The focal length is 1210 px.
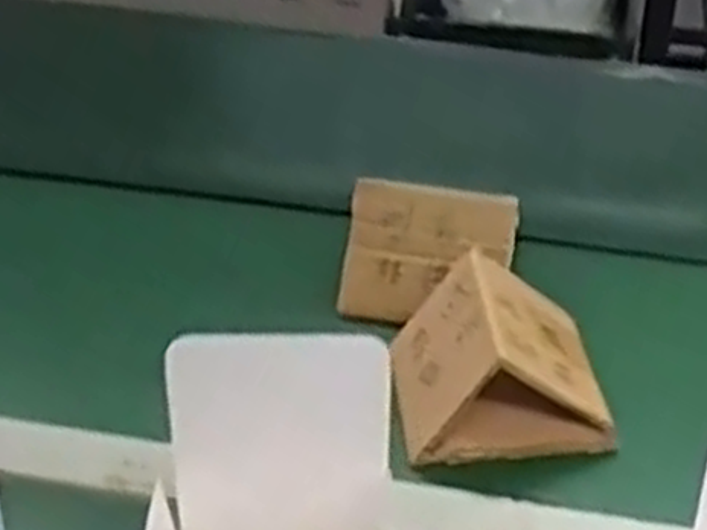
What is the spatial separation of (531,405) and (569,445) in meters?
0.035

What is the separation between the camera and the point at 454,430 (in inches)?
24.93

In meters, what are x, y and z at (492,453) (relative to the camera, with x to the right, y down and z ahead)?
(0.076, 0.102, 0.653)

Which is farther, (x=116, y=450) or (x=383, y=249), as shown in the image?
(x=383, y=249)

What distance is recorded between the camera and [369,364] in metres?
0.431

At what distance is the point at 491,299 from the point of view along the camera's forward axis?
0.646m

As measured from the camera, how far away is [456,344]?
0.663 metres

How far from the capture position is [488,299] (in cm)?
64.4

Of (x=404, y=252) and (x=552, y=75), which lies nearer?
(x=404, y=252)

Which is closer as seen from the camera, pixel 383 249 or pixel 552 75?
pixel 383 249

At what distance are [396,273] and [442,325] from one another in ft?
0.262

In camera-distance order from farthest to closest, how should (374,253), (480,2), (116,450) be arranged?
(480,2)
(374,253)
(116,450)

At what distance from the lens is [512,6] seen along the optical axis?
2.854 meters

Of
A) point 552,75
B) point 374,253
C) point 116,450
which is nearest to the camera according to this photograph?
point 116,450

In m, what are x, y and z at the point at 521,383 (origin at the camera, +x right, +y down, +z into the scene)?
(0.088, 0.061, 0.623)

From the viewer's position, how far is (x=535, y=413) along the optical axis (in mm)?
640

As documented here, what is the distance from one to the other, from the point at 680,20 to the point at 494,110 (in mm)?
1210

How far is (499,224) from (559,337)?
8.1 cm

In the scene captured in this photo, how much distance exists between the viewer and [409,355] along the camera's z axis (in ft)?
2.271

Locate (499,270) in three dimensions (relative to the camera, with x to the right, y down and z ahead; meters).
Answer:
(0.084, 0.003, 0.689)

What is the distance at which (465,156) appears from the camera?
1163 millimetres

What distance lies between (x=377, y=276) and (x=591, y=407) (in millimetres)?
166

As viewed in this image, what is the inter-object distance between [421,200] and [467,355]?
0.139m
